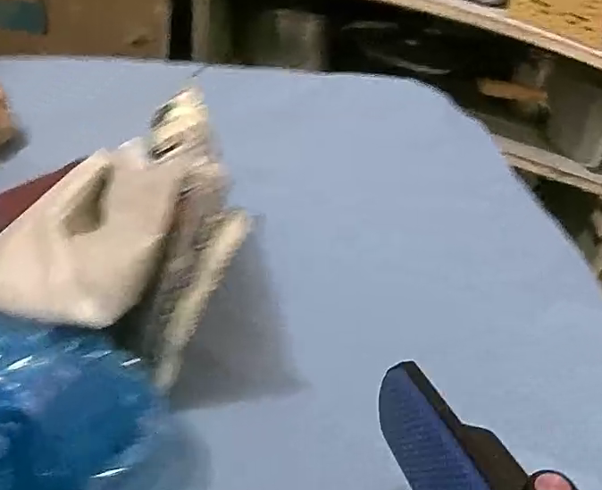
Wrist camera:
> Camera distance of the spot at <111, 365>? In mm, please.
Maybe 151 mm.
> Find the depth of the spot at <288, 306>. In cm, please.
That's 25.9 cm.
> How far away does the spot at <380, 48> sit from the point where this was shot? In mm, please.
Somewhere near 843 mm.
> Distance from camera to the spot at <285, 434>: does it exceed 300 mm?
no
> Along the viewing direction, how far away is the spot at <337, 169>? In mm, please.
Close to 374 mm.
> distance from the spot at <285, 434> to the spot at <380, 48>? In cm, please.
Around 75.7 cm.
